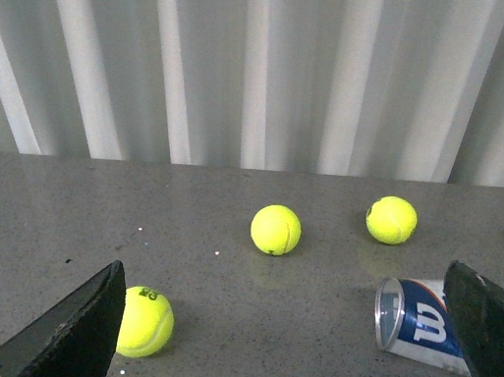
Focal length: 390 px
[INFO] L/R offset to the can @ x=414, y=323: 150 mm to the right
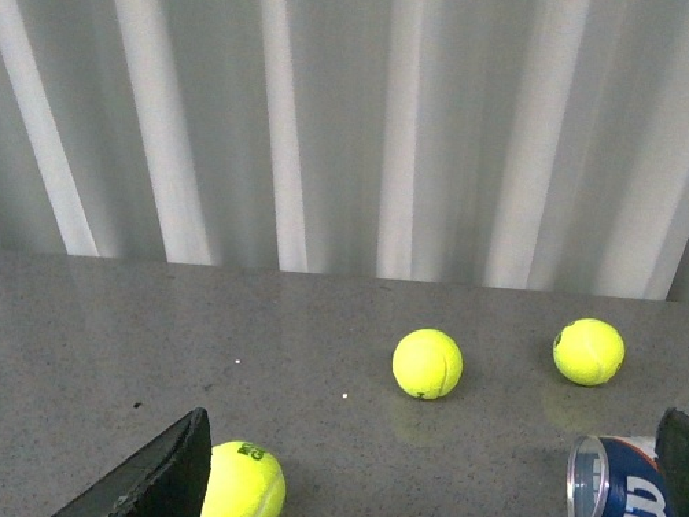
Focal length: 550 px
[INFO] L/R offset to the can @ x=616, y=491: 152 mm to the right
